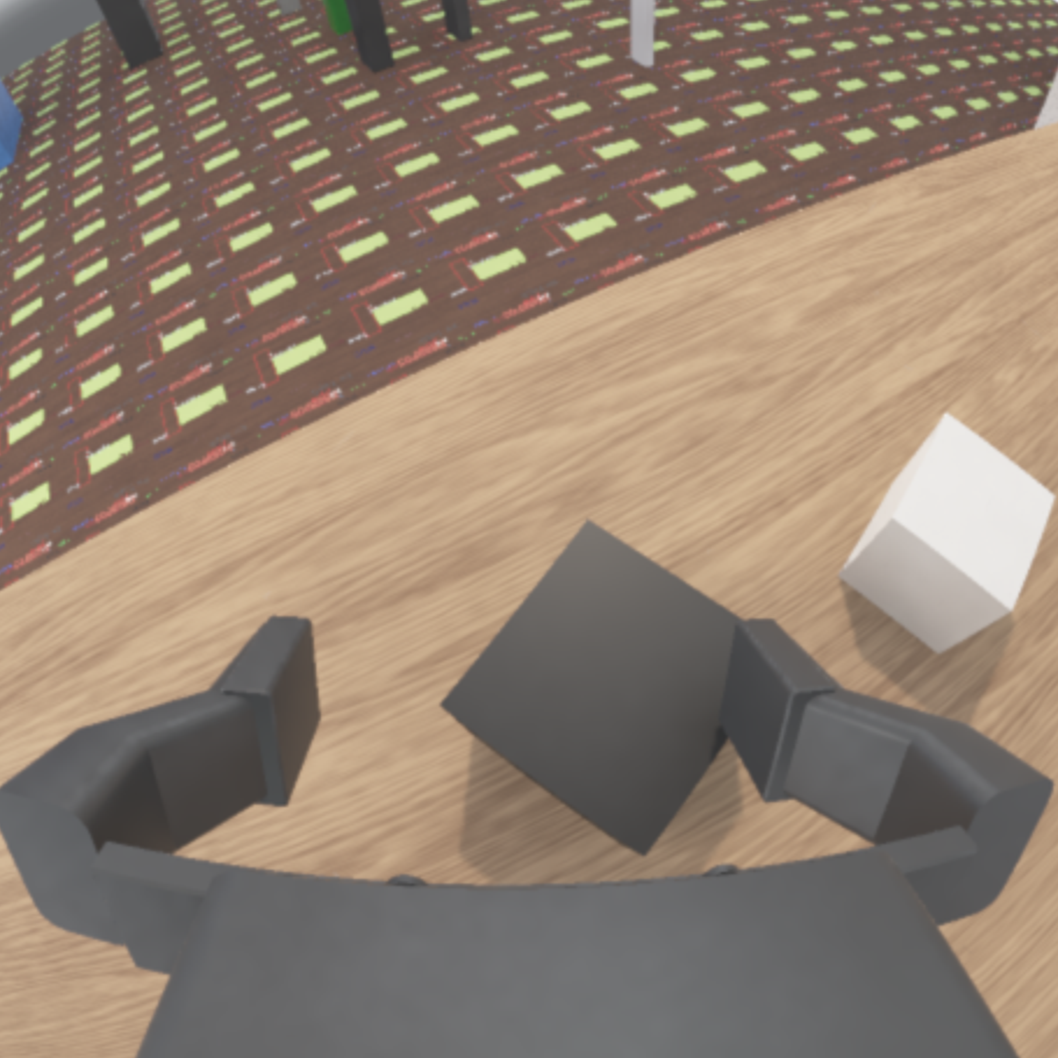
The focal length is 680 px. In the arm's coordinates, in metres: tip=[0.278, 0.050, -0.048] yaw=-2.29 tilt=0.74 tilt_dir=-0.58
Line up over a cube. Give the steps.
Cube: pixel (605, 687)
Going straight down, the gripper lands at: (531, 698)
Offset right in the image ~ 0.018 m
Offset up in the image ~ 0.002 m
Image right, in the arm's axes = (cos(yaw), sin(yaw)) = (cos(-2.29), sin(-2.29)) = (-0.659, -0.752)
Image up, in the arm's axes = (-sin(yaw), cos(yaw)) = (0.752, -0.659)
Move = offset right * image right + offset up * image up = 0.018 * (-0.659, -0.752) + 0.002 * (0.752, -0.659) = (-0.010, -0.015) m
Goal = tip + move = (0.278, 0.050) + (-0.010, -0.015) = (0.268, 0.035) m
Length of the move = sqrt((-0.010)**2 + (-0.015)**2) = 0.018 m
Lined up to begin with (within 0.02 m)? 0.018 < 0.02, so yes
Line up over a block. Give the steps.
Block: pixel (952, 538)
Going straight down, the gripper lands at: (531, 698)
Offset right in the image ~ 0.130 m
Offset up in the image ~ 0.038 m
Image right, in the arm's axes = (cos(yaw), sin(yaw)) = (cos(-2.29), sin(-2.29)) = (-0.659, -0.752)
Image up, in the arm's axes = (-sin(yaw), cos(yaw)) = (0.752, -0.659)
Move = offset right * image right + offset up * image up = 0.130 * (-0.659, -0.752) + 0.038 * (0.752, -0.659) = (-0.057, -0.123) m
Goal = tip + move = (0.278, 0.050) + (-0.057, -0.123) = (0.221, -0.073) m
Length of the move = sqrt((-0.057)**2 + (-0.123)**2) = 0.136 m
Lined up to begin with (within 0.02 m)? 0.136 >= 0.02, so no
